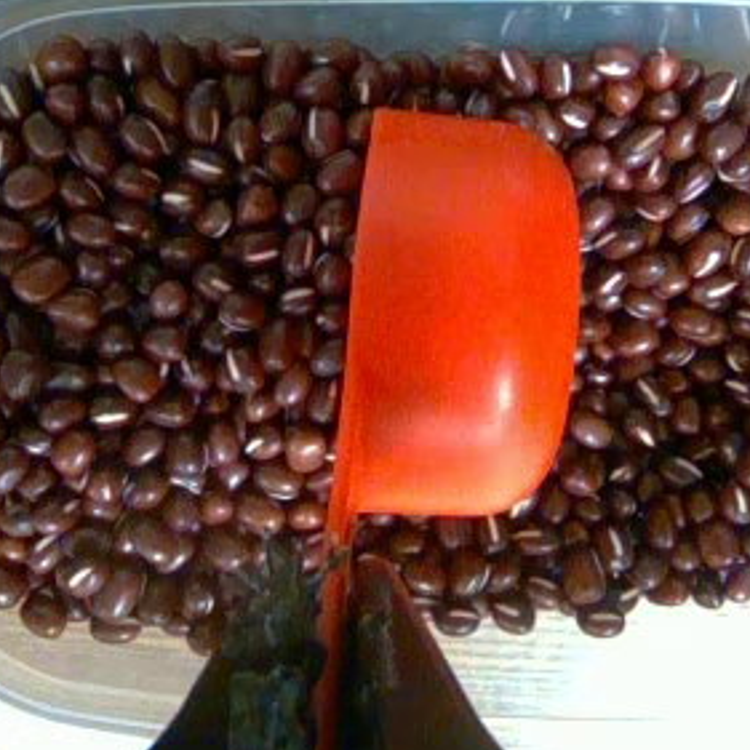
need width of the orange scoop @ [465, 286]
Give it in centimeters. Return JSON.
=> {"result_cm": 2.9}
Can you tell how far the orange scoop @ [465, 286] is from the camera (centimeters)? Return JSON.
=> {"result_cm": 10.6}
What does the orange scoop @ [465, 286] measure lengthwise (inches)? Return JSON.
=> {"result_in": 2.1}
